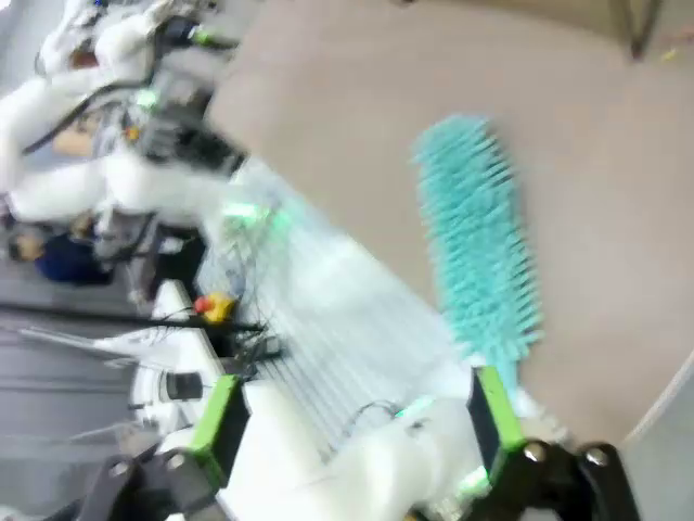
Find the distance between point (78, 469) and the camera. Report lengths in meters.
2.483 m
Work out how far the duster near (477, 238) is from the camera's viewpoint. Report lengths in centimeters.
43.2 cm
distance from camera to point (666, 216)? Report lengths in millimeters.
301 mm
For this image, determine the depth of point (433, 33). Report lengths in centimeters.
52.6 cm
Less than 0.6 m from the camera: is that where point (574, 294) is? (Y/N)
Y
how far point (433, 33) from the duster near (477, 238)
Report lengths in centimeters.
34.4 cm
